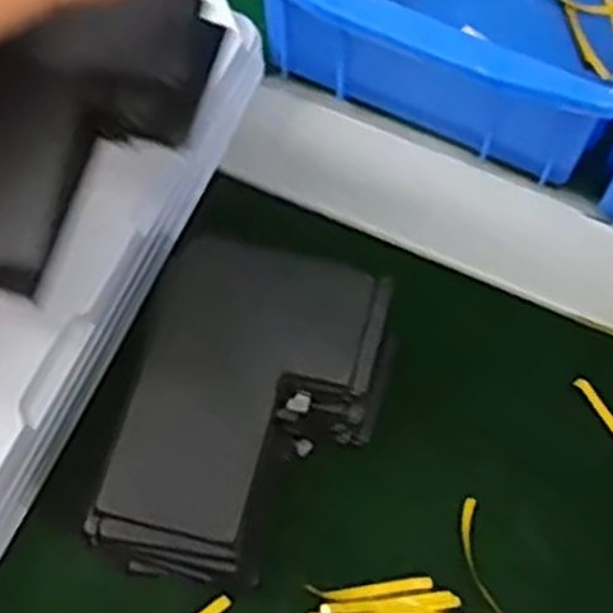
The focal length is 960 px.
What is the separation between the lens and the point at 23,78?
0.248 meters

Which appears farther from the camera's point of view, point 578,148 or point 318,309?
point 578,148

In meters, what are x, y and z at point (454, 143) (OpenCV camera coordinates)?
(0.056, -0.061, 0.359)

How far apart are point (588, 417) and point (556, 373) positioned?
18 mm

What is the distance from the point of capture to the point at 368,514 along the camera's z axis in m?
0.300

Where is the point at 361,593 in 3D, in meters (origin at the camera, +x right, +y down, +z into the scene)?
(0.017, 0.087, 0.291)

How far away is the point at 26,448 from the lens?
28.7 centimetres

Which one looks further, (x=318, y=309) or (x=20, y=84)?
(x=318, y=309)

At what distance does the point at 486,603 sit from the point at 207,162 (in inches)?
7.02

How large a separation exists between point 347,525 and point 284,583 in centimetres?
2.6

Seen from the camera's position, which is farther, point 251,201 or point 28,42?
point 251,201

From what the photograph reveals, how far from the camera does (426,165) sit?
0.357 metres

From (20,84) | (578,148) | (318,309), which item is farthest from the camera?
(578,148)

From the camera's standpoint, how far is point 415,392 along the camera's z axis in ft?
1.024

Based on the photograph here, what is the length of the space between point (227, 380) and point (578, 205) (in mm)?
151

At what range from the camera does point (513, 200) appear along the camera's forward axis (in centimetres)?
35.2

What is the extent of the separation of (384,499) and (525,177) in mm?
133

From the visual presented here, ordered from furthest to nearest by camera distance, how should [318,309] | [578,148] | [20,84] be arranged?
[578,148]
[318,309]
[20,84]

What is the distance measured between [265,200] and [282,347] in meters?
0.081

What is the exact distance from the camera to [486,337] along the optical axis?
320 mm

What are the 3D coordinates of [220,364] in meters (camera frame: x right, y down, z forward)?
(-0.025, 0.017, 0.283)

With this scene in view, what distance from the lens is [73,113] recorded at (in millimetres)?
246

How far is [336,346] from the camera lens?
0.943ft
